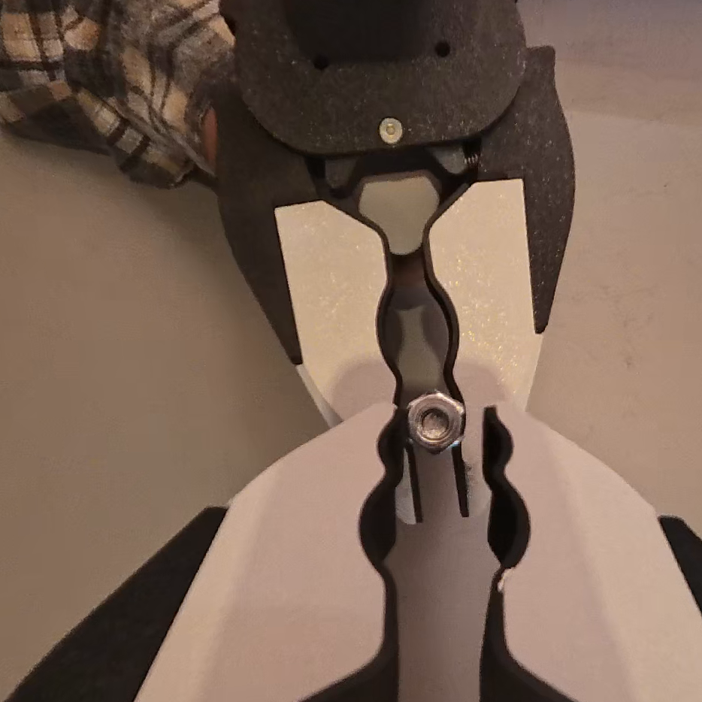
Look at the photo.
The depth of the spot at pixel (68, 560) is 26 cm.
The distance from the camera to the spot at pixel (612, 686) is 6 cm.
Measured from the camera, the closer of the spot at pixel (519, 646) and the nut at (431, 427) is the spot at pixel (519, 646).
From the lens, the spot at pixel (47, 13) is about 30 cm away.
